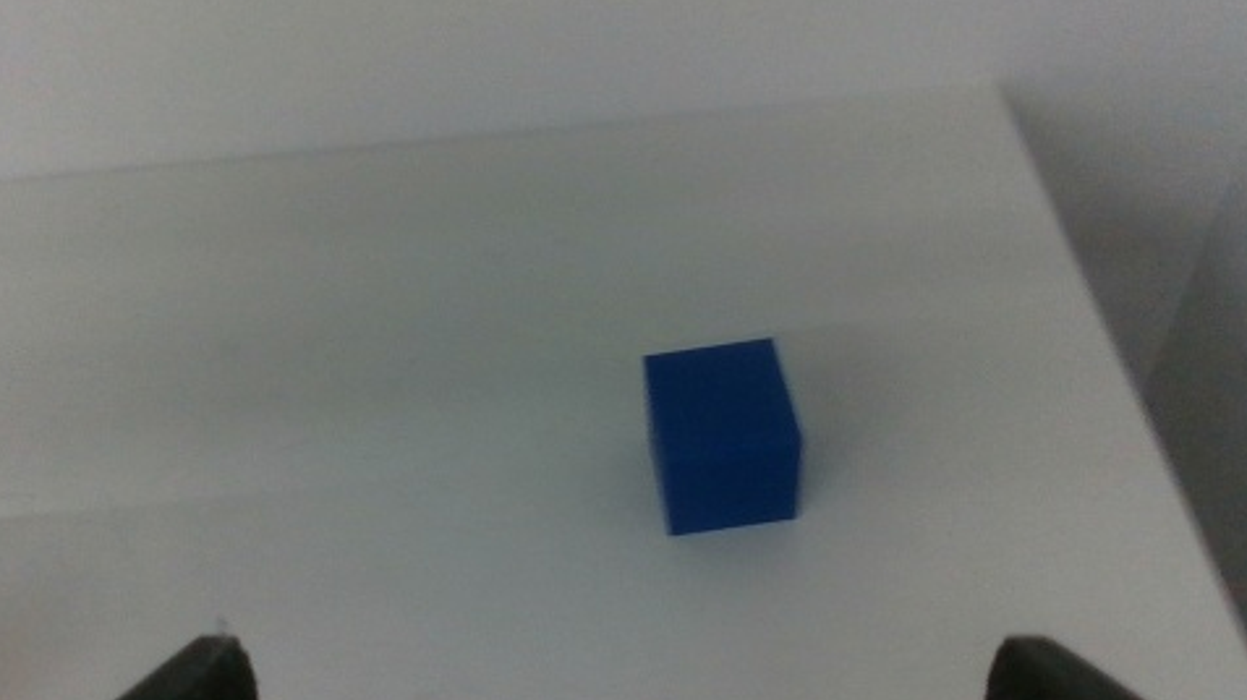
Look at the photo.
- the small matte dark-blue cube grasp width: 2.0 inches.
- measured depth of the small matte dark-blue cube: 16.2 inches.
